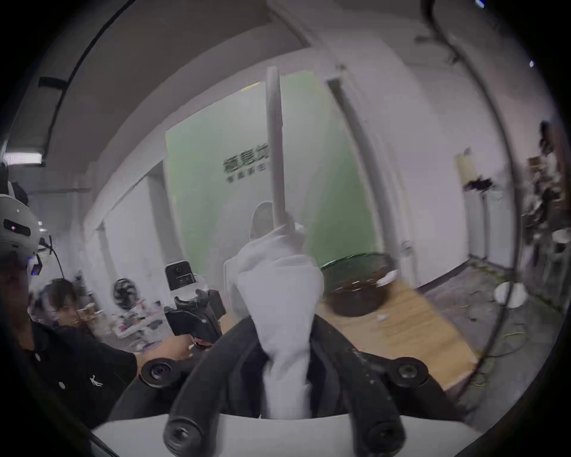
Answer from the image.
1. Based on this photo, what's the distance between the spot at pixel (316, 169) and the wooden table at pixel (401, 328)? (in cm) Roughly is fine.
approximately 83 centimetres
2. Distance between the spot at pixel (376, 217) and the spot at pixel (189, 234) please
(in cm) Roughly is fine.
approximately 115 centimetres
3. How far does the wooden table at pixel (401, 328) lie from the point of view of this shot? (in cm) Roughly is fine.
approximately 41 centimetres
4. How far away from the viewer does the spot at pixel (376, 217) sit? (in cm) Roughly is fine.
approximately 87 centimetres
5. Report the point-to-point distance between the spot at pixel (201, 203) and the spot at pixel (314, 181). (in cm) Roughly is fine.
approximately 70 centimetres
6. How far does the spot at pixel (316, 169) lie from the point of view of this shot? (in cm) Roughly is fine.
approximately 88 centimetres
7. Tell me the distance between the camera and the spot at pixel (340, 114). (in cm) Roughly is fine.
approximately 83 centimetres
